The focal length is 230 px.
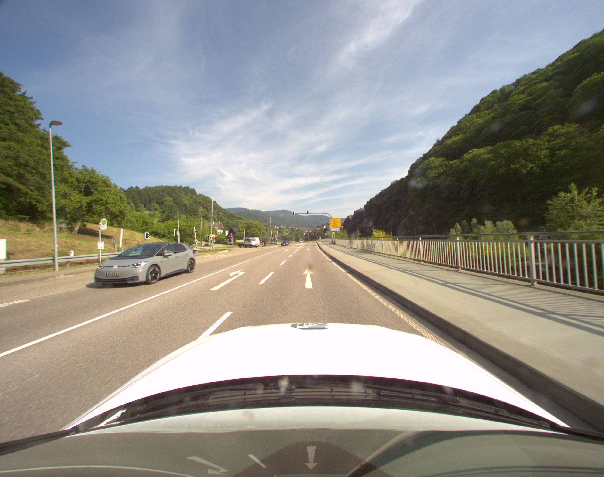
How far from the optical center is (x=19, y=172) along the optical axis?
22.0m

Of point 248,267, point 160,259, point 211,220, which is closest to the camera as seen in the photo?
point 160,259

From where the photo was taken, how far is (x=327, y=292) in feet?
21.5

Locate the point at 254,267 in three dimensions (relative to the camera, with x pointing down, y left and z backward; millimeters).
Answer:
(1718, 2984, -13039)

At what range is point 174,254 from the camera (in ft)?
32.6

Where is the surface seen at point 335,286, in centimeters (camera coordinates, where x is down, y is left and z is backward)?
(157, -96, -728)

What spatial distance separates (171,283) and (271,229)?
58.3 metres

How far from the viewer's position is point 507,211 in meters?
75.1

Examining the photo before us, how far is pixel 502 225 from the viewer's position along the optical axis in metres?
53.3

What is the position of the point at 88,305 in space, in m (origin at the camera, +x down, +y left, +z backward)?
(1.70, 5.52, -5.73)

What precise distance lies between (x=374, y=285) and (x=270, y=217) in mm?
60843

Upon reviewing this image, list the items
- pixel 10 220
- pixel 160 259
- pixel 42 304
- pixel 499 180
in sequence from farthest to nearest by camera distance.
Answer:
pixel 499 180 > pixel 10 220 > pixel 160 259 > pixel 42 304

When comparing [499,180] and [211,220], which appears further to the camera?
[499,180]

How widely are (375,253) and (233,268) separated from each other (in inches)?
445

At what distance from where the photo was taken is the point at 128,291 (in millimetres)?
7261

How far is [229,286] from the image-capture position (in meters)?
7.64

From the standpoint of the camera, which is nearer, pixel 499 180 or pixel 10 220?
pixel 10 220

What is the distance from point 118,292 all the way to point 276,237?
199ft

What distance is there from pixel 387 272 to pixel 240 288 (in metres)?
5.30

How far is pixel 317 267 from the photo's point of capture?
12.4 m

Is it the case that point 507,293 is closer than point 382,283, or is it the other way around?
point 507,293

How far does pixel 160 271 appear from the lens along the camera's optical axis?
8.87m

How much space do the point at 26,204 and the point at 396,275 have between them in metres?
39.8
